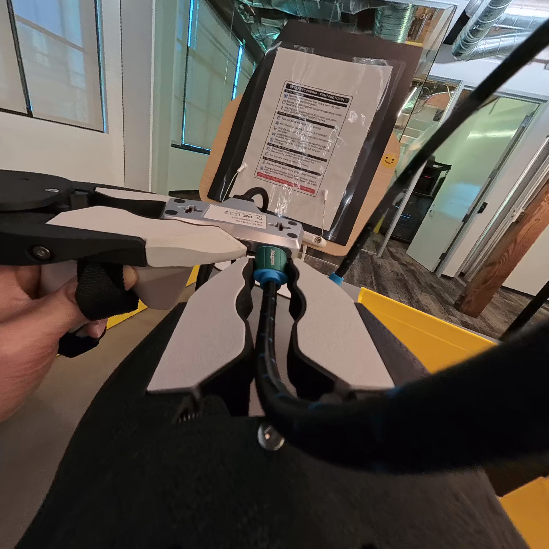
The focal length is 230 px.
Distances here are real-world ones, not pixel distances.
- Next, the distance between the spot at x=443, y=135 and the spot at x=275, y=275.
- 0.10 m
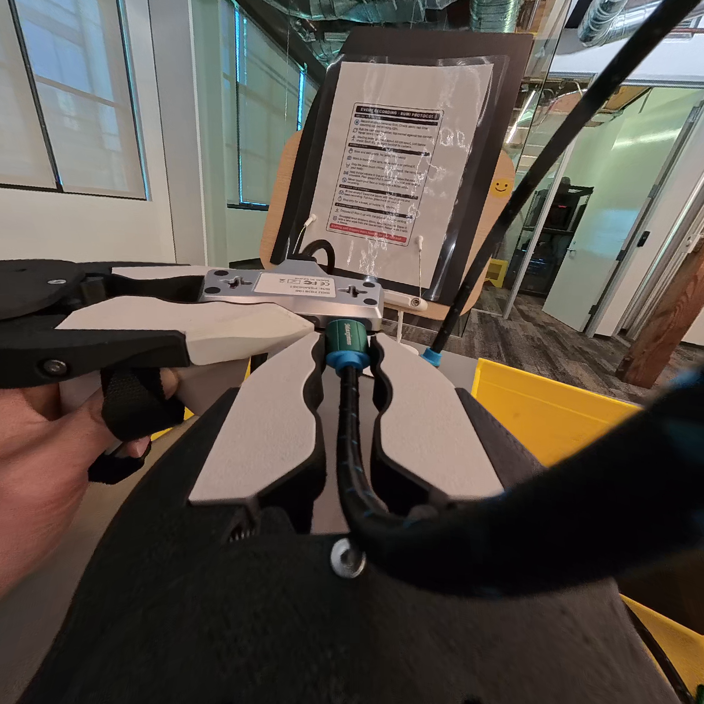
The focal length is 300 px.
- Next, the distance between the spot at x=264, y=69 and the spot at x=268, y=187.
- 1.37 m
